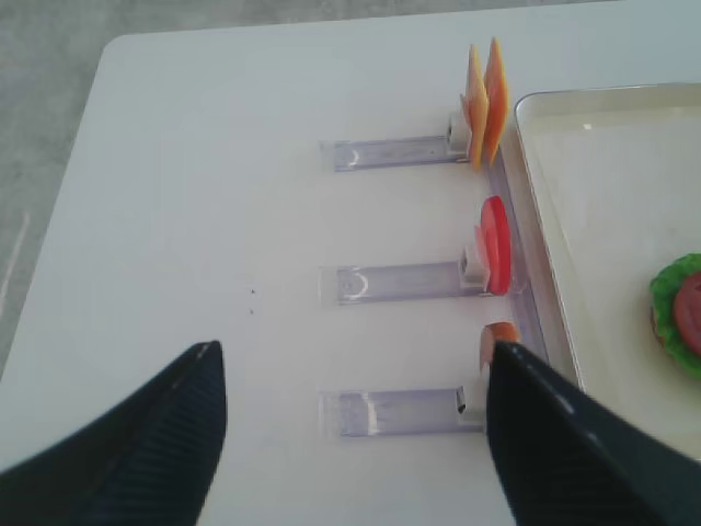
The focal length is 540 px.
the tomato slice @ (495, 224) longest dimension ... 8 cm
